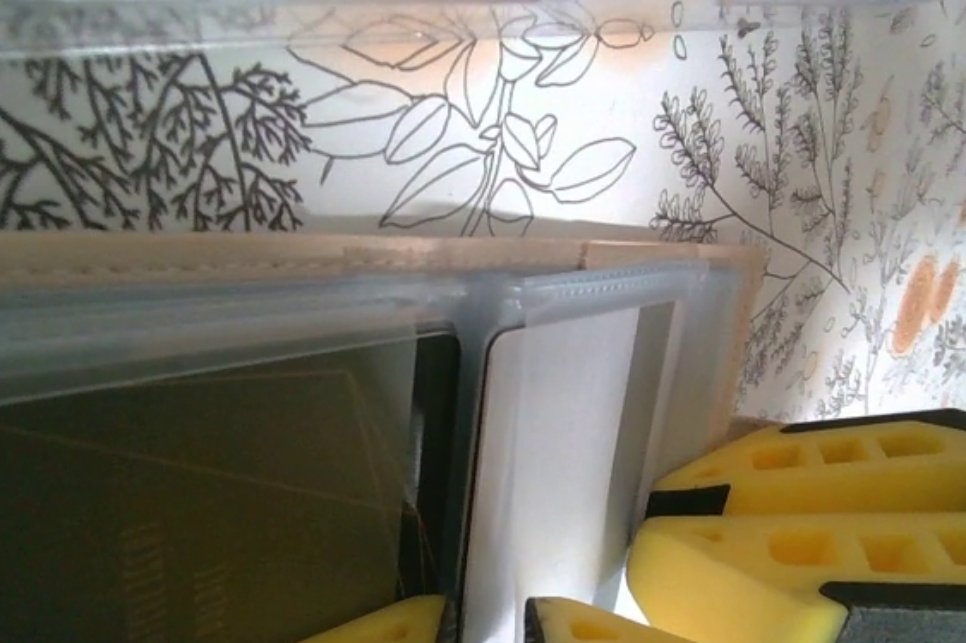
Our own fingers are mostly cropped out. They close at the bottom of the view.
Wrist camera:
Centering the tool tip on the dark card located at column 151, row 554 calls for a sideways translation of 3.5 centimetres left.
